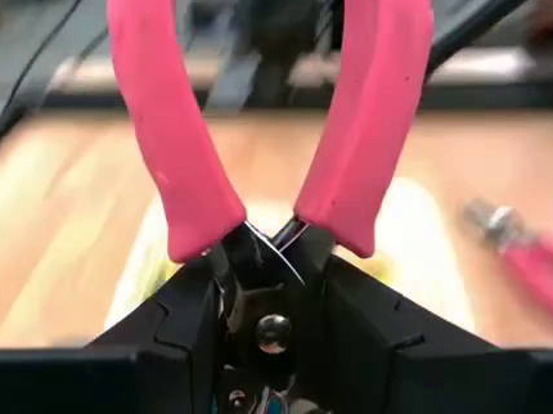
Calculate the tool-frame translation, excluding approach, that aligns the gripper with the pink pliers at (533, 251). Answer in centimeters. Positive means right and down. (+24.1, +10.7)
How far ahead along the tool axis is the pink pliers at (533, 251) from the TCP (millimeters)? 199
